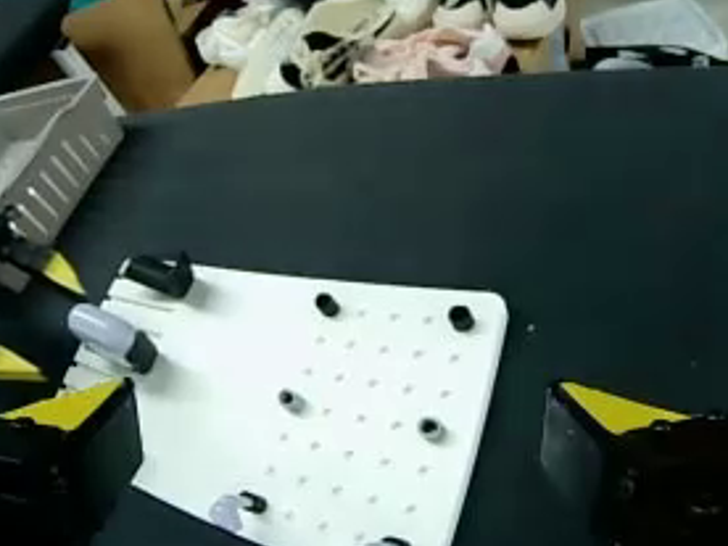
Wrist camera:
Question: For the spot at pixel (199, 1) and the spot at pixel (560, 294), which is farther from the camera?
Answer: the spot at pixel (199, 1)

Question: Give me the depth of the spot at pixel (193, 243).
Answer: 0.418 m

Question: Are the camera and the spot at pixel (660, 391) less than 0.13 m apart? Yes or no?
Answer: no

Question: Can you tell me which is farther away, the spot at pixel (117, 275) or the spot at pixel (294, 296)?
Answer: the spot at pixel (117, 275)

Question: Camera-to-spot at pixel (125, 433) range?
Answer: 0.096 m

